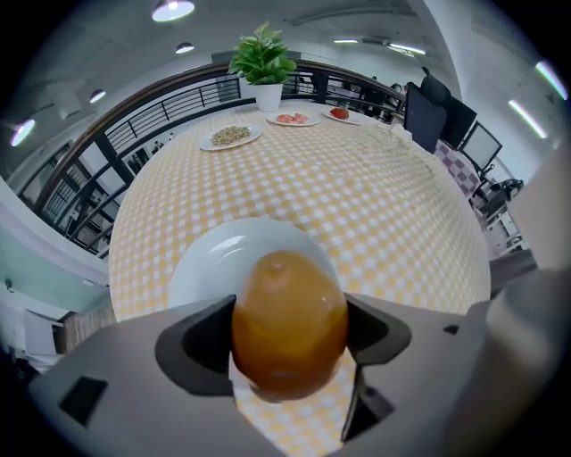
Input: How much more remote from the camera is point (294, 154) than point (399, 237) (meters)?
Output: 0.086 meters.
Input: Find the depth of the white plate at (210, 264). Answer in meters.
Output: 0.128 meters.
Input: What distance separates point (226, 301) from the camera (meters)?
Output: 0.078 meters.
